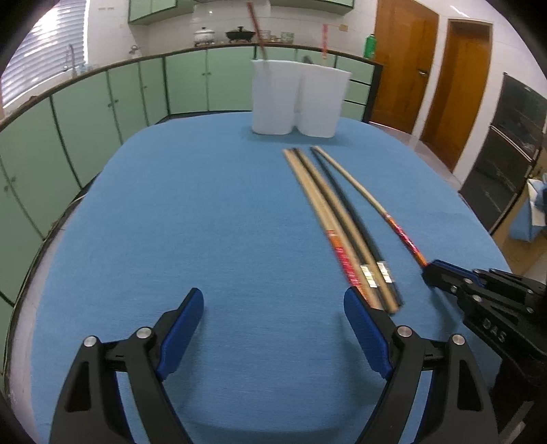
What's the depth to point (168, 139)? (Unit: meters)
0.296 m
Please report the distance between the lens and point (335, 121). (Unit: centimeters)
30.1 cm
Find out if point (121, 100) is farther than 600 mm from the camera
yes
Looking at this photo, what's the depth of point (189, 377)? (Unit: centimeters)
9.4 cm
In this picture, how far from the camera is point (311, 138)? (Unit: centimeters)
31.4 cm
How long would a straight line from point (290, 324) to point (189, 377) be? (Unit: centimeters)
7.2 cm
